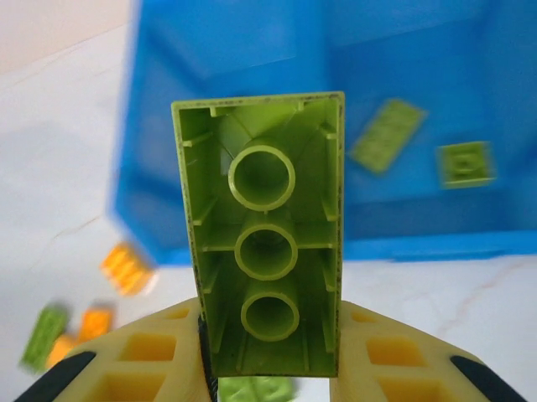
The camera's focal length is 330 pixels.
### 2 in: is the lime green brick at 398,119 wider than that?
no

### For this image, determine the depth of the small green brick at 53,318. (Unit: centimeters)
36.1 cm

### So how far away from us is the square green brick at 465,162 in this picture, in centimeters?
25.8 cm

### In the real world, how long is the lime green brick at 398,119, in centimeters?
6.8 cm

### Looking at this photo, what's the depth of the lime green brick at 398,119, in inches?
11.4 in

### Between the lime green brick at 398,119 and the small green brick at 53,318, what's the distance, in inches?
16.3 in

